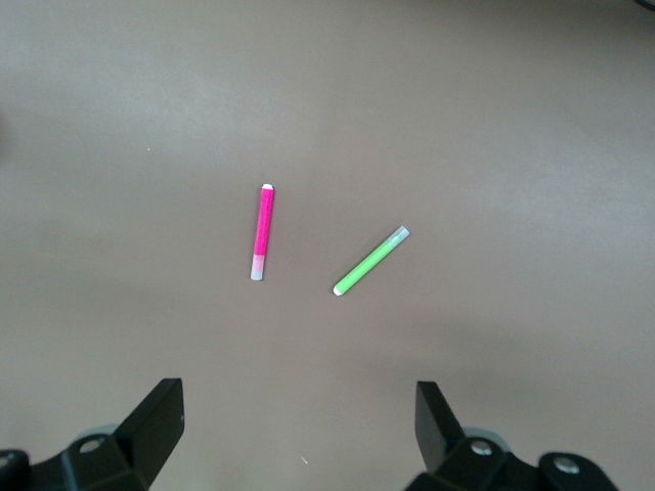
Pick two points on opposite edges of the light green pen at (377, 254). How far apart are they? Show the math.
Real size ≈ 13.3 cm
Edge pixels: (334, 293), (406, 229)
Size in pixels = √((406 − 334)² + (293 − 229)²) = 96 px
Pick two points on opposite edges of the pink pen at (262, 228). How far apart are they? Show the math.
Real size ≈ 13.4 cm
Edge pixels: (256, 280), (268, 184)
Size in pixels = √((268 − 256)² + (280 − 184)²) = 97 px
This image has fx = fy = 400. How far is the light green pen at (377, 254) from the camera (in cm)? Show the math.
Depth = focal length × real size / size in pixels = 400 × 13.3 / 96 = 55.4 cm
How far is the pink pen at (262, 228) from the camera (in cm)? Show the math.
Depth = focal length × real size / size in pixels = 400 × 13.4 / 97 = 55.3 cm
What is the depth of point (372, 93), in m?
0.528
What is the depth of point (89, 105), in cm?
53.4
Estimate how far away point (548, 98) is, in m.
0.526
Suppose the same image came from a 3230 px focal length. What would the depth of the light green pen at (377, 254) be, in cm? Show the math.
Depth = focal length × real size / size in pixels = 3230 × 13.3 / 96 = 447.5 cm
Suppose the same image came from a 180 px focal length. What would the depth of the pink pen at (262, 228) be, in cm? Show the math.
Depth = focal length × real size / size in pixels = 180 × 13.4 / 97 = 24.9 cm
